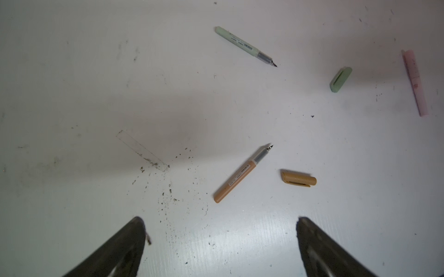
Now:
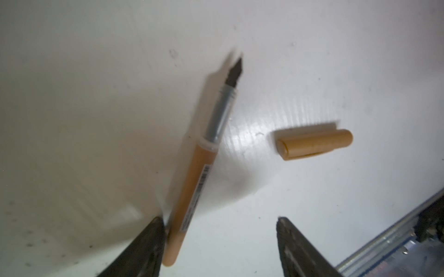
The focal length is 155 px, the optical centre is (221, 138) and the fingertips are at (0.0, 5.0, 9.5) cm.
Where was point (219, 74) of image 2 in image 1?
[264, 146]
